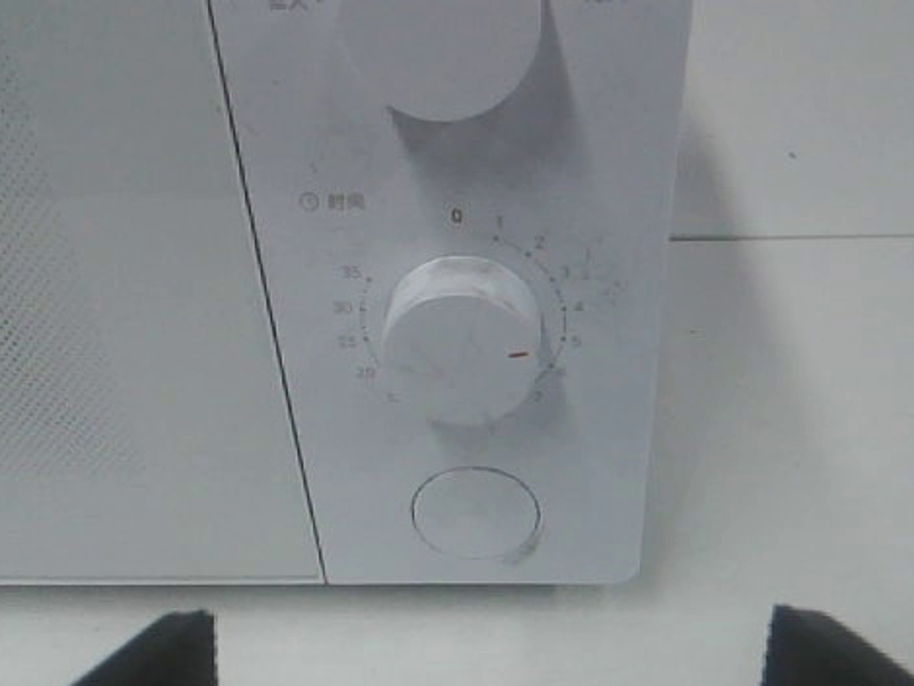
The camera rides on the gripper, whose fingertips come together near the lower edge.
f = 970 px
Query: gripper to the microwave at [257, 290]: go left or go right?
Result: Left.
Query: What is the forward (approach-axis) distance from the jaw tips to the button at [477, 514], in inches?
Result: Around 5.6 inches.
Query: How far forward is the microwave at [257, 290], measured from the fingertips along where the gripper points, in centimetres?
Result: Around 12.5 centimetres.
